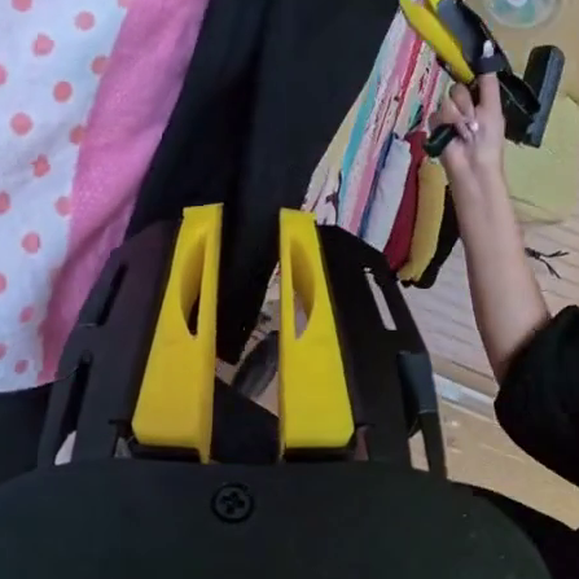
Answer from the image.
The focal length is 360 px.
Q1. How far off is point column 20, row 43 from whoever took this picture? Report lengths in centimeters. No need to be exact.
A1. 9 centimeters

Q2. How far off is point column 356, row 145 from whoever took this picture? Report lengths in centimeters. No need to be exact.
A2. 51 centimeters

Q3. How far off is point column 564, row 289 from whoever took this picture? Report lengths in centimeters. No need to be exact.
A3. 236 centimeters

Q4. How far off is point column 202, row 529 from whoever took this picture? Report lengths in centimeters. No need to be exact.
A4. 5 centimeters

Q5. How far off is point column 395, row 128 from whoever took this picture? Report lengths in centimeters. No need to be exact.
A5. 75 centimeters

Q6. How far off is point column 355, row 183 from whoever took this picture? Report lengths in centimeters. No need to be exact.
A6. 58 centimeters

